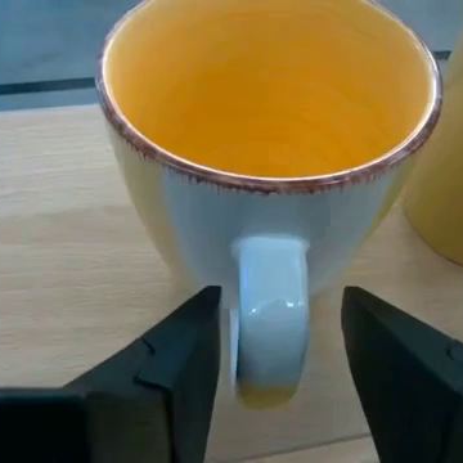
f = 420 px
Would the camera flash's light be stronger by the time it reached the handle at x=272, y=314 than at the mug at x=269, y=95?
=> Yes
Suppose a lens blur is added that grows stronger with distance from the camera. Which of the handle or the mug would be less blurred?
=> The handle
